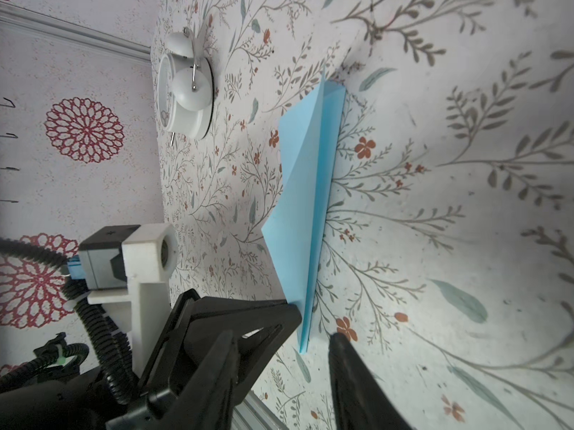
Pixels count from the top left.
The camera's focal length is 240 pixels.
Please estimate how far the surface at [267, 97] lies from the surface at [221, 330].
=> 200 millimetres
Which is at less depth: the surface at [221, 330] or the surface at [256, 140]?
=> The surface at [221, 330]
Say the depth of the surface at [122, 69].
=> 704 millimetres
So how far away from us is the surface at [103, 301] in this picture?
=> 145 millimetres
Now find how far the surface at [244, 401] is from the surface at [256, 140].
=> 320 millimetres
